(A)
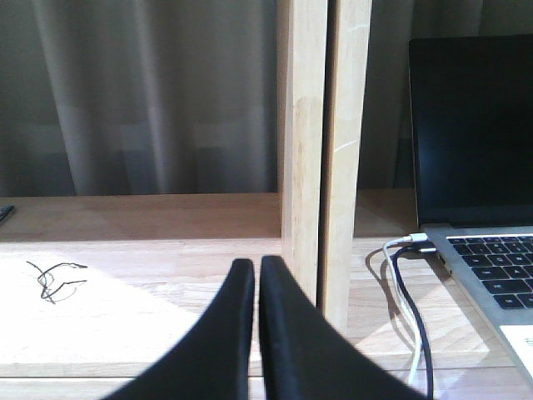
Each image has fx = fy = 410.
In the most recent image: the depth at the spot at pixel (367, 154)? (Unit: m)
Approx. 0.643 metres
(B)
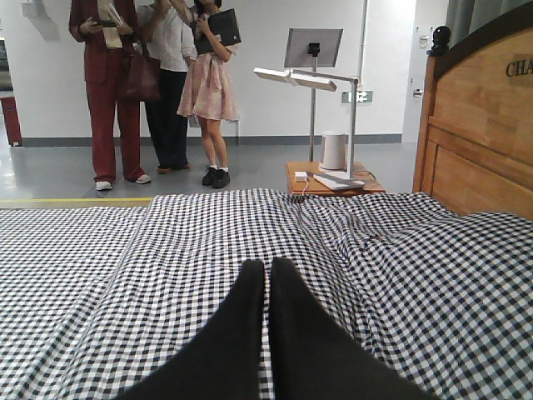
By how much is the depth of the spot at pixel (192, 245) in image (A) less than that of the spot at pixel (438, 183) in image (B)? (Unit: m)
1.007 metres
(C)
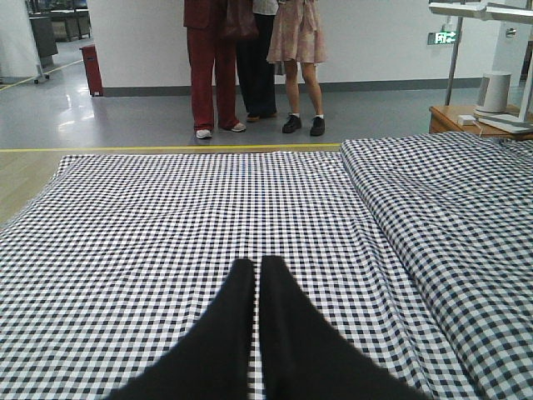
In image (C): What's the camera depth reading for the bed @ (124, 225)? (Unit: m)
Approx. 1.067 metres
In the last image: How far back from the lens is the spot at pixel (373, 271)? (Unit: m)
Approx. 0.851 metres
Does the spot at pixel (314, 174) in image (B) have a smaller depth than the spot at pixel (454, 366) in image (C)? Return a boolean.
False
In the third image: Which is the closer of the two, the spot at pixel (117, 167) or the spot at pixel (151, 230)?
The spot at pixel (151, 230)
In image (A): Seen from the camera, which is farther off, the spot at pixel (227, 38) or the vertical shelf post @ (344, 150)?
The spot at pixel (227, 38)
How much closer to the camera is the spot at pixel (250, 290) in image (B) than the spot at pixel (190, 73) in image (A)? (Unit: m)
0.510 metres
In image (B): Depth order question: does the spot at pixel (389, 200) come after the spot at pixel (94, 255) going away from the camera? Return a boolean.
True
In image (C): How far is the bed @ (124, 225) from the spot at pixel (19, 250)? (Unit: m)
Approx. 0.237 metres
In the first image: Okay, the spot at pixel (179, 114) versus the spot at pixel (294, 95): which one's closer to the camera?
The spot at pixel (294, 95)
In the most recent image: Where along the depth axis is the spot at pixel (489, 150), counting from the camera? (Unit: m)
Approx. 1.219 metres
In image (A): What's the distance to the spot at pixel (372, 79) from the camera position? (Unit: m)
Approx. 0.596 metres
